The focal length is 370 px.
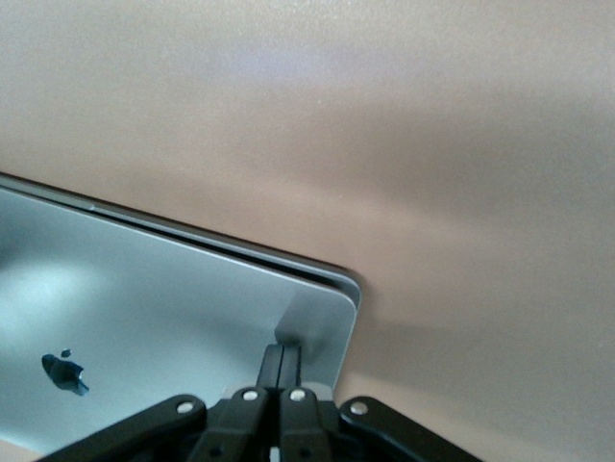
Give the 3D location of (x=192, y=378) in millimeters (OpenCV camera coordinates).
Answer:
(-62, 77, 194)

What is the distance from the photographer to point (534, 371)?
6.33 inches

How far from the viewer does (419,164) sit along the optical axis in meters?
0.136

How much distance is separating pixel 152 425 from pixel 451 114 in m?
0.133

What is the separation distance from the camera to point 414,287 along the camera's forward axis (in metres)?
0.157

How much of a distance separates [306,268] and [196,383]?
0.311 ft

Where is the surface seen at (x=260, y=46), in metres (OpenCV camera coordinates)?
(-0.017, -0.066, 0.131)

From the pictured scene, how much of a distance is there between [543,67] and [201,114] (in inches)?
4.72

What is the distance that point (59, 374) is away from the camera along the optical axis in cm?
22.0

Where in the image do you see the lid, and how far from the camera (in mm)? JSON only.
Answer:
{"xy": [172, 307], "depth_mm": 177}

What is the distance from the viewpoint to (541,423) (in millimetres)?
171

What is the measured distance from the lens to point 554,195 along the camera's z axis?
0.427 ft

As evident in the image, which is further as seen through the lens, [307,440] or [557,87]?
[557,87]

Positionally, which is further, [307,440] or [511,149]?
[511,149]

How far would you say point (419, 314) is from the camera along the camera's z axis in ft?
0.529

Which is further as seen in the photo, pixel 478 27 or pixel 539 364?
pixel 539 364

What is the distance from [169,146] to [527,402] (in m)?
0.195

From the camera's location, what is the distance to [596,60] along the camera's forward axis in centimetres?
11.2
